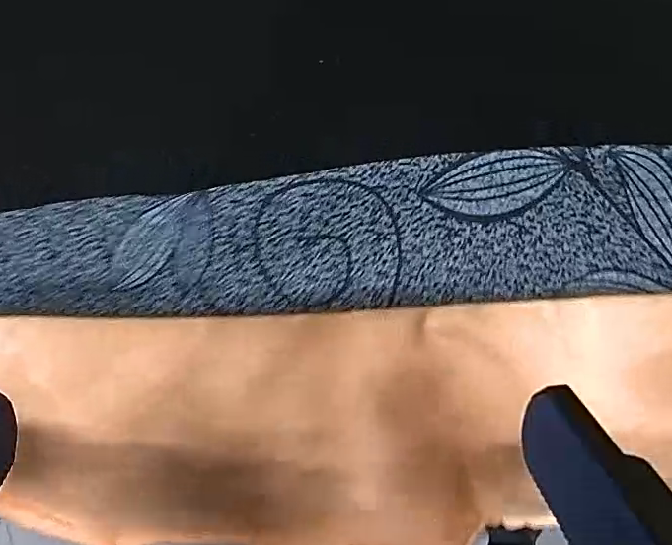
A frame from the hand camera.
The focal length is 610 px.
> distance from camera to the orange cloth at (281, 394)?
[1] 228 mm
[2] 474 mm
1
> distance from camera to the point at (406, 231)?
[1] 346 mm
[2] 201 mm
2
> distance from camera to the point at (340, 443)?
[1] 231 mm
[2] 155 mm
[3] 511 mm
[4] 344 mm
1
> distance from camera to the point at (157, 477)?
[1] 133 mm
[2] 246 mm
2
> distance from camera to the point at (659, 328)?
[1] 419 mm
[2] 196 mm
2
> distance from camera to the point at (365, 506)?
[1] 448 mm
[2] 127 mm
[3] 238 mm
3
